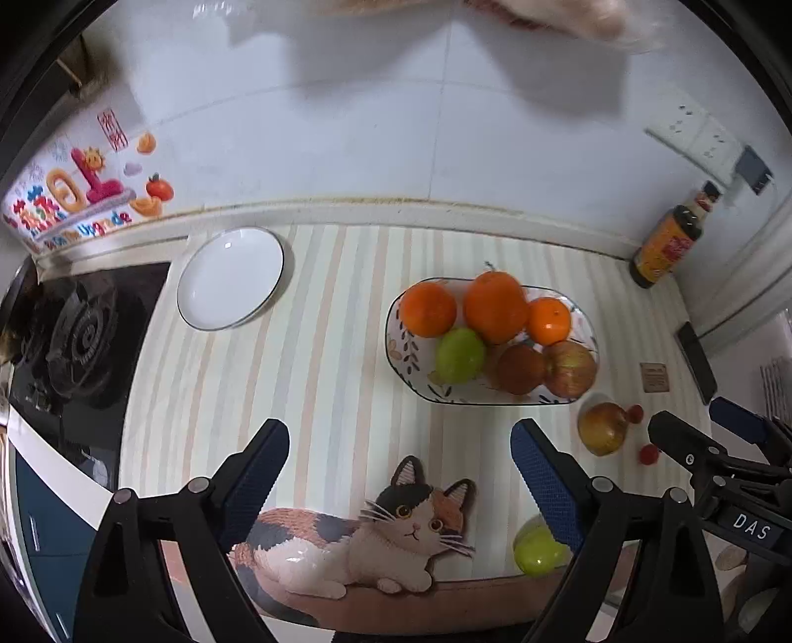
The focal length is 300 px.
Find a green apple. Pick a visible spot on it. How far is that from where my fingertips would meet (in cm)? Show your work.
Where the fingertips would meet: pixel (397, 414), depth ≈ 13.1 cm
Green apple: pixel (460, 355), depth ≈ 30.3 cm
Ahead = object depth − fingertip depth = 30.3 − 13.1 = 17.2 cm
Right of the fingertips ≈ 6.4 cm
Down from the fingertips ≈ -1.4 cm
Distance = √(ahead² + right² + down²) = √(17.2² + 6.4² + (-1.4)²) = 18.4 cm
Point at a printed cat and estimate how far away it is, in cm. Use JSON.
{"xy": [312, 552], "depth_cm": 26.2}
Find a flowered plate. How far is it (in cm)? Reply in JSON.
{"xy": [411, 355], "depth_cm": 34.8}
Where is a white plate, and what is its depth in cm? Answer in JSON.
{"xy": [235, 271], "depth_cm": 39.6}
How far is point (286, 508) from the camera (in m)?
0.282
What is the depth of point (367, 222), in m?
0.435
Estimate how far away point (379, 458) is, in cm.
31.1
